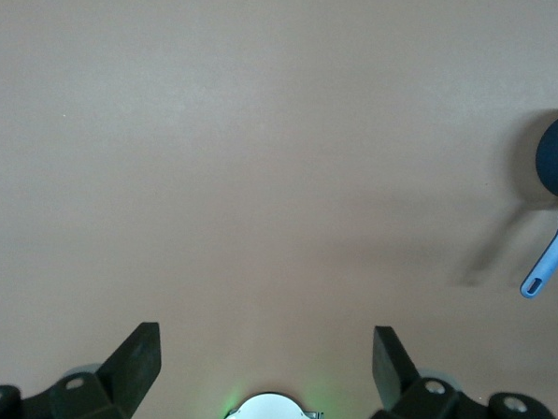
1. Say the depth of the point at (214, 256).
~68.3 cm
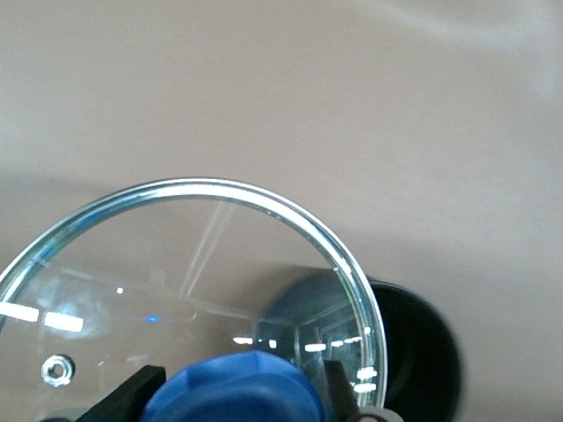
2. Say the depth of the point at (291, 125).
~40.1 cm
